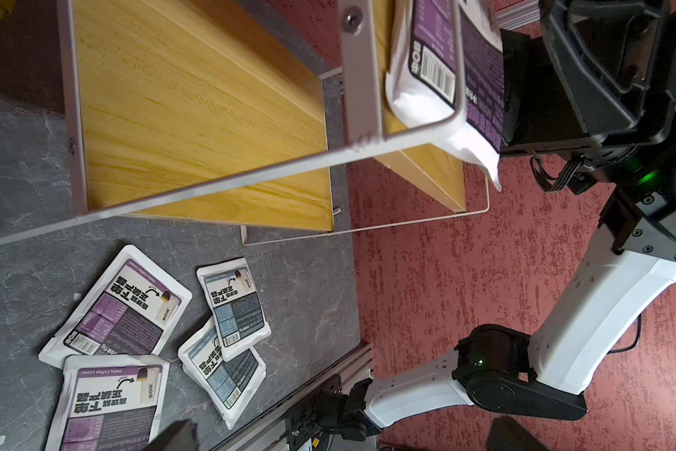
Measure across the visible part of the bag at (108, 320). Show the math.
Actual size ~ 8.8 cm
Endpoints: (82, 299), (151, 354)
Size in the image = sqrt((151 - 82)**2 + (354 - 299)**2) = 88 px
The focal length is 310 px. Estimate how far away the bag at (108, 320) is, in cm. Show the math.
Distance from the camera = focal length * actual size / size in the image = 310 * 8.8 / 88 = 31.0 cm
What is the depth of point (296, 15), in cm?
65.1
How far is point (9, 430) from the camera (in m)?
0.25
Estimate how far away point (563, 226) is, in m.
0.69
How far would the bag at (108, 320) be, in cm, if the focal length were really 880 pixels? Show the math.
Distance from the camera = focal length * actual size / size in the image = 880 * 8.8 / 88 = 88.0 cm
